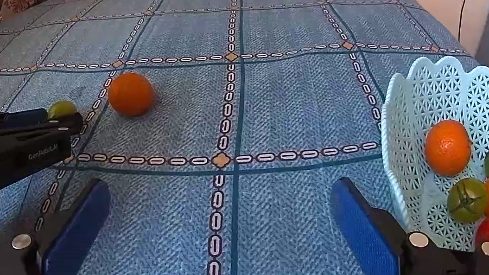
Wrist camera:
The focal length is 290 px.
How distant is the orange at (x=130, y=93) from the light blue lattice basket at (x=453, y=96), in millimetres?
265 millimetres
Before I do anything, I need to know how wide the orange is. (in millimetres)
42 millimetres
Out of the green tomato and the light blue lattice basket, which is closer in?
The light blue lattice basket
